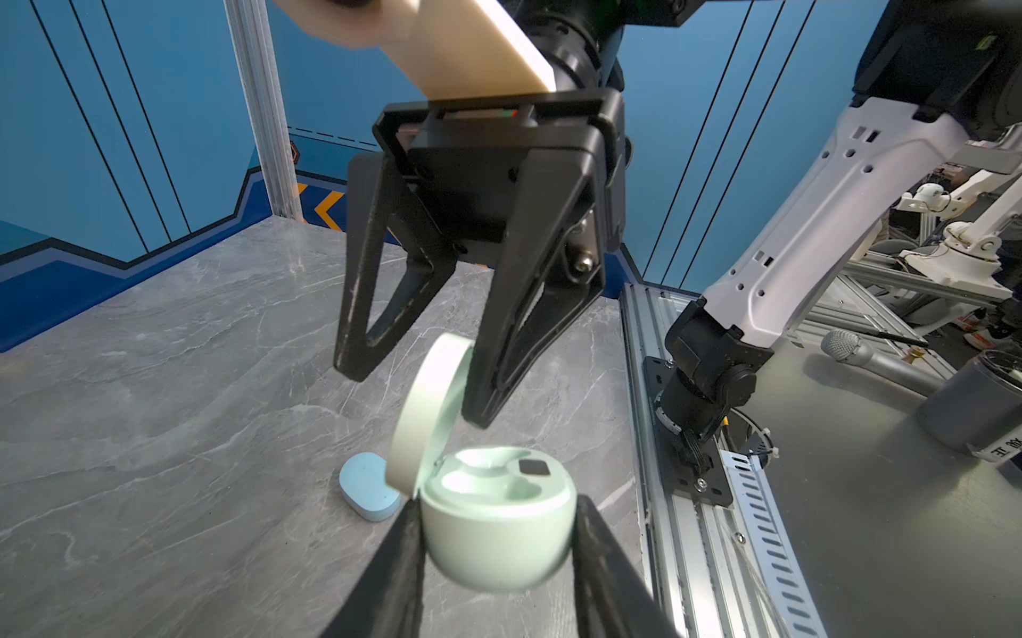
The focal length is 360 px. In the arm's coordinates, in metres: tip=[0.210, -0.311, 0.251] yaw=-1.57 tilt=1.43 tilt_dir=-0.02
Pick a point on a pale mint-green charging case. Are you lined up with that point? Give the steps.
Pale mint-green charging case: pixel (498, 497)
Spot straight below the gripper: (495, 519)
Gap right in the picture: about -0.001 m
Gap up in the picture: about -0.005 m (as if seen from straight overhead; perspective puts the point's pixel above the landing spot)
Picture right, in the arm's axes = (cos(yaw), sin(yaw)) = (cos(-1.57), sin(-1.57)) = (0.001, -1.000)
Picture up, in the arm's axes = (-sin(yaw), cos(yaw)) = (1.000, 0.001)
Move = gap right * picture right + gap up * picture up = -0.001 * (0.001, -1.000) + (-0.005) * (1.000, 0.001) = (-0.005, 0.001) m
New position = tip + move = (0.210, -0.311) + (-0.005, 0.001) = (0.205, -0.310) m
Length of the move = sqrt((-0.005)^2 + 0.001^2) = 0.005 m
Lined up (within 0.02 m)? 0.005 < 0.02, so yes
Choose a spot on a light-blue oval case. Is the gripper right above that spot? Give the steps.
Light-blue oval case: pixel (374, 499)
Spot straight below the gripper: (495, 519)
Gap right in the picture: about -0.076 m
Gap up in the picture: about 0.119 m
Picture right, in the arm's axes = (cos(yaw), sin(yaw)) = (cos(-1.57), sin(-1.57)) = (0.001, -1.000)
Picture up, in the arm's axes = (-sin(yaw), cos(yaw)) = (1.000, 0.001)
Move = gap right * picture right + gap up * picture up = -0.076 * (0.001, -1.000) + 0.119 * (1.000, 0.001) = (0.119, 0.076) m
New position = tip + move = (0.210, -0.311) + (0.119, 0.076) = (0.329, -0.235) m
Length of the move = sqrt(0.119^2 + 0.076^2) = 0.141 m
Lined up (within 0.02 m)? 0.141 >= 0.02, so no
